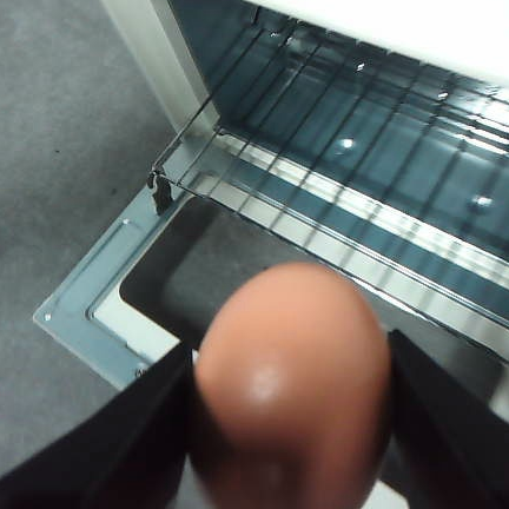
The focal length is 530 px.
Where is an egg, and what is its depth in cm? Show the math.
Location: (292, 368)
Endpoints: (195, 384), (388, 388)
Span in pixels = √((388 − 195)² + (388 − 384)²) = 193 px
Real span ≈ 3.6 cm
Depth = focal length × real span ÷ span in pixels = 530 × 3.6 ÷ 193 = 9.9 cm
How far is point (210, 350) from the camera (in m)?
0.102
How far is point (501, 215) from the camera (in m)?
0.322
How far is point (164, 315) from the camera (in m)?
0.374
